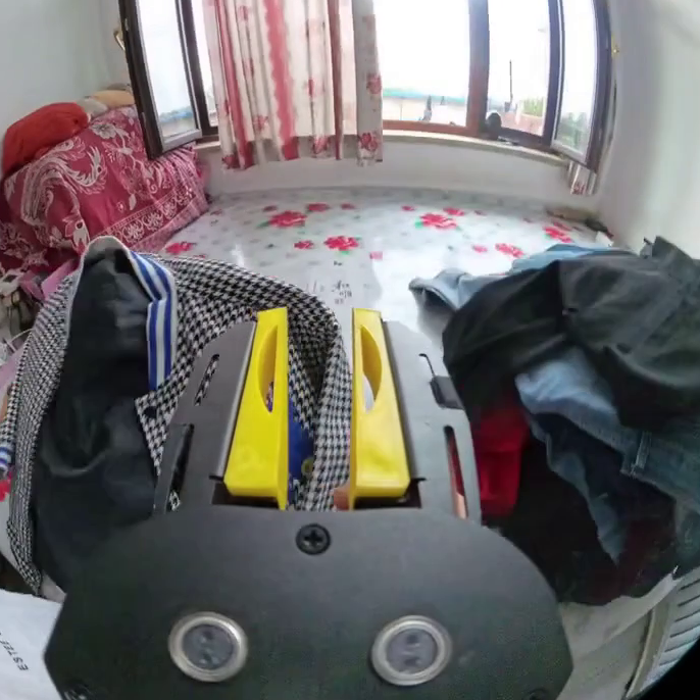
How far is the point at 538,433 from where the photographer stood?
0.450 meters

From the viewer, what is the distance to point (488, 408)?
548mm

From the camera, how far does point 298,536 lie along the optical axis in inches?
1.91

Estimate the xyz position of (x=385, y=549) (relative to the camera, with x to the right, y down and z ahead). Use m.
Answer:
(0.008, 0.038, 0.048)

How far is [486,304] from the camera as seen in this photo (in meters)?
0.643

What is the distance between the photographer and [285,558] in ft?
0.147

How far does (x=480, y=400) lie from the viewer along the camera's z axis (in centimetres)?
57.1

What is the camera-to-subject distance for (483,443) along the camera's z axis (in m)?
0.521

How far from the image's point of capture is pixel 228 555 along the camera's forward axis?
43mm

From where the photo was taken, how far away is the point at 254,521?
4.9cm

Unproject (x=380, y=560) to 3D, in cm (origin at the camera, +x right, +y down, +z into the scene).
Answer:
(0.7, 3.9, 4.6)
